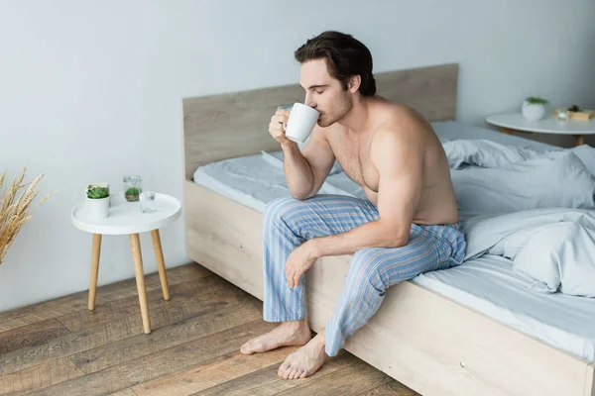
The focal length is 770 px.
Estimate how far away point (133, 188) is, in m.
2.660
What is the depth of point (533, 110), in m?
3.820
